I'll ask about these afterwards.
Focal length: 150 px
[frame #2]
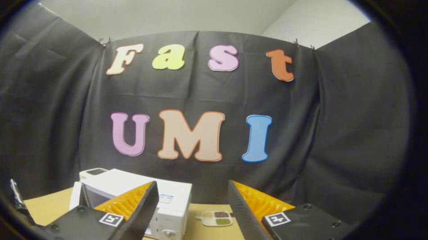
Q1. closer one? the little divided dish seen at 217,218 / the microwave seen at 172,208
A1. the microwave

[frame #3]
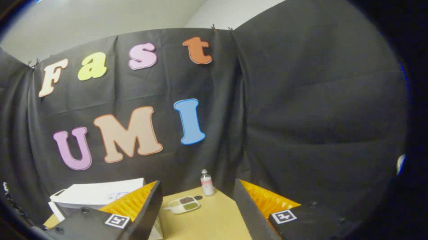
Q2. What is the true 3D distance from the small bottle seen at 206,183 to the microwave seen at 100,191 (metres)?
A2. 0.57 m

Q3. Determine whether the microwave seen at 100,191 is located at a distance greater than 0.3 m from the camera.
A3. yes

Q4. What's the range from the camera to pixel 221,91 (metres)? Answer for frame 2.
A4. 0.85 m

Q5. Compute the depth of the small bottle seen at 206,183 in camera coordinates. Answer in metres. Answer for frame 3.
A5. 0.75 m

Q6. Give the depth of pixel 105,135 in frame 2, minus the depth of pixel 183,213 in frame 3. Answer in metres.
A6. 0.14 m

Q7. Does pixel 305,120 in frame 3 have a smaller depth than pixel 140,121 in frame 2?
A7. yes

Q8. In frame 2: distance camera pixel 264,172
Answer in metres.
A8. 0.81 m

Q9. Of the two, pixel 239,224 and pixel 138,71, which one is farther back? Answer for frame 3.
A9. pixel 138,71

